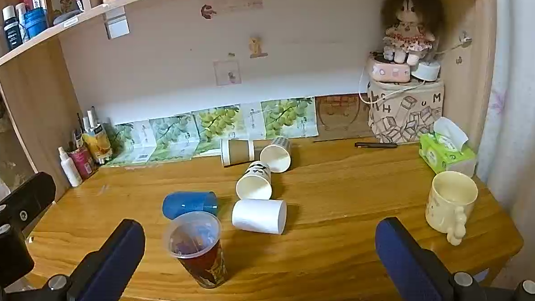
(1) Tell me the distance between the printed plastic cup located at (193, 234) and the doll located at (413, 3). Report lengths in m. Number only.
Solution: 0.690
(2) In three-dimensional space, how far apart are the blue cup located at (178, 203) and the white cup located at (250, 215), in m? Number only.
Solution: 0.151
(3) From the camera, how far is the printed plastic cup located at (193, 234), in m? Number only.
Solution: 0.416
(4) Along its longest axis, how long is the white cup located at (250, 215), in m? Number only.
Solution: 0.098
